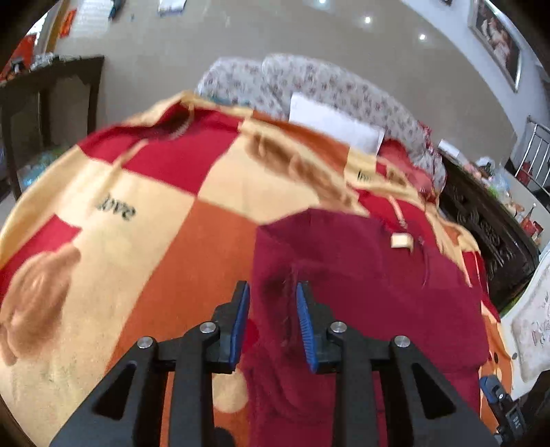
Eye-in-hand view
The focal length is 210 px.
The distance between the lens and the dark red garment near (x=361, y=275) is 218 millimeters.
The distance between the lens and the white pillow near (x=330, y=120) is 705 millimeters.
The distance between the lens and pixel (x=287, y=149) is 332 millimeters.
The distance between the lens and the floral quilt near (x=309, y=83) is 699 millimeters.
